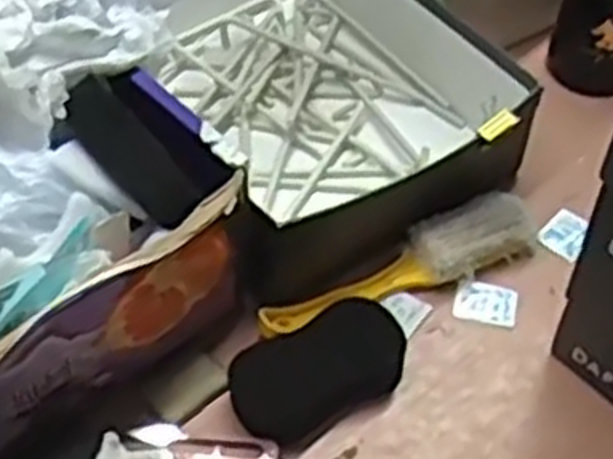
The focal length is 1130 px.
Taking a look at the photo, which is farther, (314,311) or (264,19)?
(264,19)

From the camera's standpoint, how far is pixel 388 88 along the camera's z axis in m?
0.971

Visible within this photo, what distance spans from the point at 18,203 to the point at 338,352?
240 mm

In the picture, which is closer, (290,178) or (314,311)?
(314,311)

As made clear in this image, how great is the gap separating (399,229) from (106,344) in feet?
0.791

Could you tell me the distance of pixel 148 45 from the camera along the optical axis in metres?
0.759

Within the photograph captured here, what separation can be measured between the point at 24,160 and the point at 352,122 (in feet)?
1.040

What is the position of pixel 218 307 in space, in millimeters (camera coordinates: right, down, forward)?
(-60, 53, 766)

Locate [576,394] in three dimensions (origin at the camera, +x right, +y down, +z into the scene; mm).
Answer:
(188, 115, 791)

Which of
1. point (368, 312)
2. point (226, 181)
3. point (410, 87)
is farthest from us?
point (410, 87)

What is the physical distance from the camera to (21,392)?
67.3 cm

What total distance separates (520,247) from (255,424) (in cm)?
24.3

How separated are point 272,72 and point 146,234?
0.283 meters

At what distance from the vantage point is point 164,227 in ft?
2.321

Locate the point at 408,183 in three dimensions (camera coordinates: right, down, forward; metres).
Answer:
(0.074, -0.034, 0.820)

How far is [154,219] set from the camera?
0.710 meters

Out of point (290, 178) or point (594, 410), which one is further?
point (290, 178)

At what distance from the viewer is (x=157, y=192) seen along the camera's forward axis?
28.10 inches

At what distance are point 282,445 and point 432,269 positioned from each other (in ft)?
0.577

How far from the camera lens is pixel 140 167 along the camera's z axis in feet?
2.367

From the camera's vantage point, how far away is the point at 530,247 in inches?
33.27

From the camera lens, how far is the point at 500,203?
85.0 cm

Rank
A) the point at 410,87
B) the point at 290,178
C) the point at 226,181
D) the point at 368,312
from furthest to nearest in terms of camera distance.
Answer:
1. the point at 410,87
2. the point at 290,178
3. the point at 368,312
4. the point at 226,181
